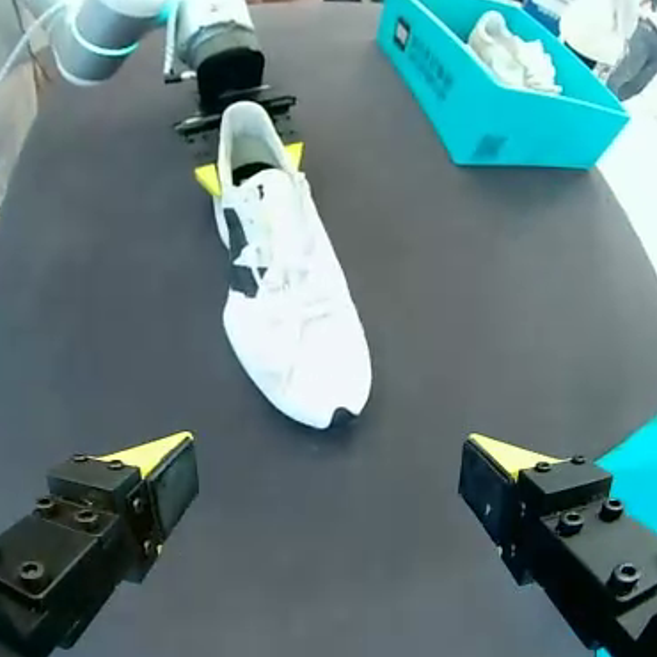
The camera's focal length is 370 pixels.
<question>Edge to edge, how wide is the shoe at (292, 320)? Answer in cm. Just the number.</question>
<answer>9.0</answer>
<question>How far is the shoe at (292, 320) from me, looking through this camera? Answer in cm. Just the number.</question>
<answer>27.5</answer>
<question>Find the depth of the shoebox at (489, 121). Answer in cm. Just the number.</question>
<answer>38.6</answer>
